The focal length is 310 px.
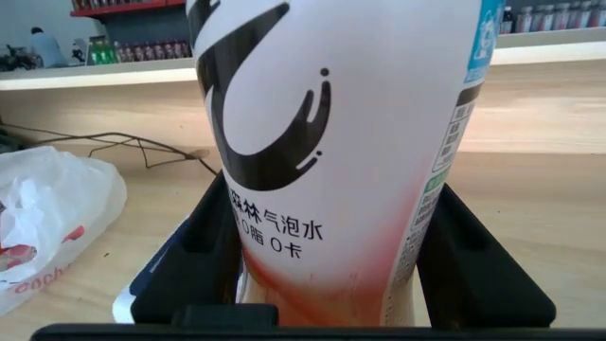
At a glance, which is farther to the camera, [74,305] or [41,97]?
[41,97]

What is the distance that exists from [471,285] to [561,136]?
505mm

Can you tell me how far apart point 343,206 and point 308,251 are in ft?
0.049

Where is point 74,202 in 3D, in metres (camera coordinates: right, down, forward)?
(-0.251, 0.036, 0.335)

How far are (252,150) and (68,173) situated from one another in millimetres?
413

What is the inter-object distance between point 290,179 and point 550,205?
0.437 metres

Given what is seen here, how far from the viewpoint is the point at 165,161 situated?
0.597 m

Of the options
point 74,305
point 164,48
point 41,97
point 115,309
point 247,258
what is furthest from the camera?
point 164,48

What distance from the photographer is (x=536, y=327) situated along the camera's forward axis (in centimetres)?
6.2

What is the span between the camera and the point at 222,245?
0.081 m

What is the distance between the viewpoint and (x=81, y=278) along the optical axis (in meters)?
0.333

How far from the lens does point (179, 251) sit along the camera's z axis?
0.078 meters

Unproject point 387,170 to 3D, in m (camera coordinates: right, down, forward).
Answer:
(0.017, 0.000, 0.061)

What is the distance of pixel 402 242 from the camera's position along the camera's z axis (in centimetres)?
7.4

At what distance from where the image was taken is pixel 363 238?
69 millimetres

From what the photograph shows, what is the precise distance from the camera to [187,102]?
0.595 m

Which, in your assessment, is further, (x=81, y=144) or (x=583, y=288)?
(x=81, y=144)

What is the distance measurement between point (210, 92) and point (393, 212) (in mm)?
46

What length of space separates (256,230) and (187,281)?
19 mm

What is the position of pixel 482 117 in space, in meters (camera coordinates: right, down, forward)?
(0.263, -0.075, 0.451)

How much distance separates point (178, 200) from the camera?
0.464 meters

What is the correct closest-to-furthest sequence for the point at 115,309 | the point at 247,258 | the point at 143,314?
the point at 143,314, the point at 247,258, the point at 115,309
